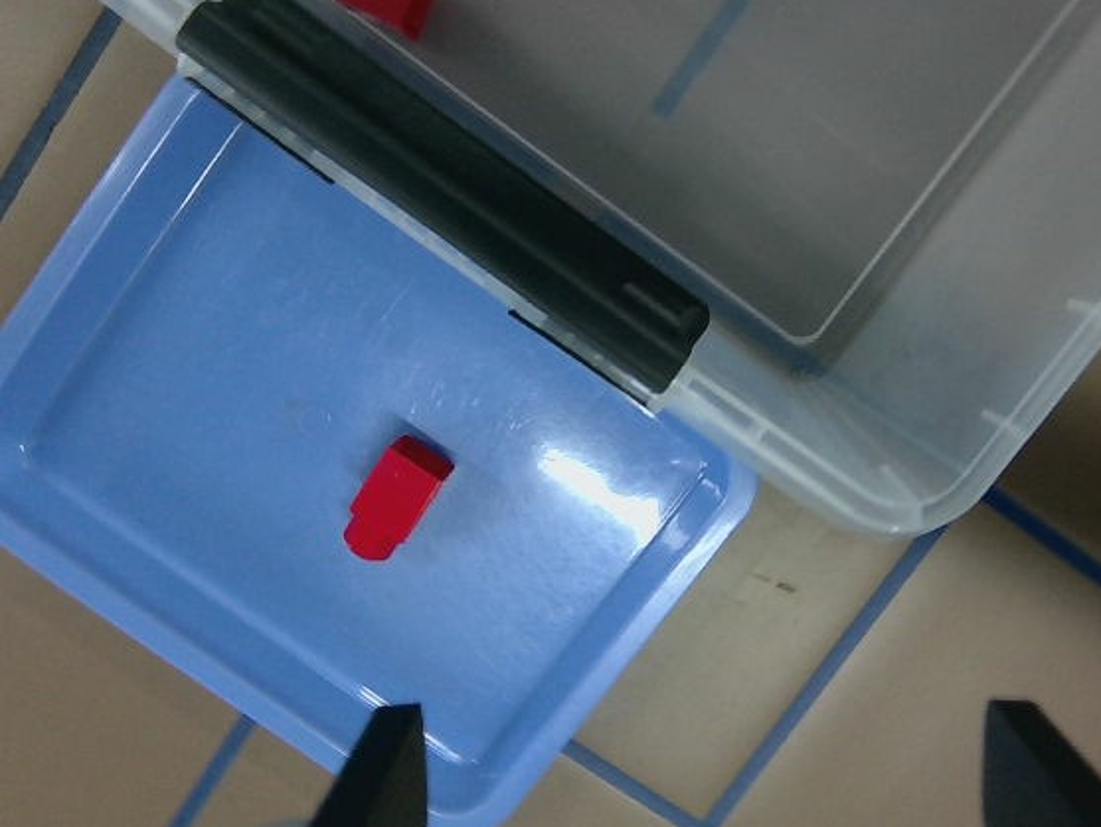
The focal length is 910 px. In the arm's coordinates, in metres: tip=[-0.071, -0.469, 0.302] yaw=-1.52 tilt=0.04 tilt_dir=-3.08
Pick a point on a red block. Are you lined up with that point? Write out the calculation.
Red block: at (406, 479)
Spot straight below the gripper: (662, 411)
Gap right in the image ≈ -0.125 m
Gap up in the image ≈ -0.027 m
Image right, in the arm's axes = (cos(yaw), sin(yaw)) = (cos(-1.52), sin(-1.52)) = (0.051, -0.999)
Image up, in the arm's axes = (-sin(yaw), cos(yaw)) = (0.999, 0.051)
Move = gap right · image right + gap up · image up = -0.125 · (0.051, -0.999) + (-0.027) · (0.999, 0.051) = (-0.033, 0.123) m
Target = tip + move = (-0.071, -0.469) + (-0.033, 0.123) = (-0.104, -0.346) m
Distance to move = √((-0.033)² + 0.123²) = 0.127 m
Lined up (within 0.02 m)? 0.127 ≥ 0.02, so no
